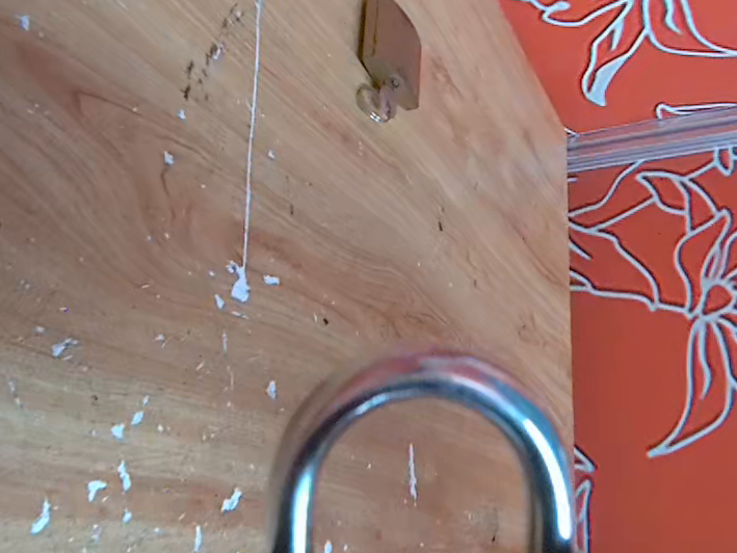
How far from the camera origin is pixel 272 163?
0.318 meters

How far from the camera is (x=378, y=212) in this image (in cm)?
40.1

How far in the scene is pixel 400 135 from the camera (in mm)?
437

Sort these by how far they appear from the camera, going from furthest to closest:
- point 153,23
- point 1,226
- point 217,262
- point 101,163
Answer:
point 217,262 > point 153,23 > point 101,163 > point 1,226

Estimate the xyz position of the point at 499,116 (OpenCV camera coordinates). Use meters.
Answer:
(0.121, -0.137, 0.618)

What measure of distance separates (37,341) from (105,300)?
2.6cm

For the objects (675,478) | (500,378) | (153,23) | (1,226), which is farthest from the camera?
(675,478)

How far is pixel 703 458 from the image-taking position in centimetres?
74.6

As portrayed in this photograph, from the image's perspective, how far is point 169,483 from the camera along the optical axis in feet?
0.831

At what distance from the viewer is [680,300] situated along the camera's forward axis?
31.69 inches

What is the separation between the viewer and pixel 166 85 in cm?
26.3

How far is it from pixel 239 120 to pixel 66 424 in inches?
5.30

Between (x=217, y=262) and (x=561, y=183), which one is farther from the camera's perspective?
(x=561, y=183)

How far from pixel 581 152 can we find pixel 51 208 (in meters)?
0.788

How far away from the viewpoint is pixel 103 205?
0.236 metres

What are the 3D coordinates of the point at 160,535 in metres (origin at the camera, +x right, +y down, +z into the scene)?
(-0.069, 0.080, 0.249)

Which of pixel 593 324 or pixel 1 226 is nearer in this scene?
pixel 1 226

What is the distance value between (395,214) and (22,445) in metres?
0.256

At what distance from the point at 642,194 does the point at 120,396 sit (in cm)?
77.3

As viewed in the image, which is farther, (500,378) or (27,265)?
(27,265)

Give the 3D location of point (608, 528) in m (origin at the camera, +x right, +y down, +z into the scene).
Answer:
(0.266, 0.255, 0.776)

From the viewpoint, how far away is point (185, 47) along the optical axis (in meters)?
0.272

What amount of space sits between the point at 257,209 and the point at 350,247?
3.12 inches
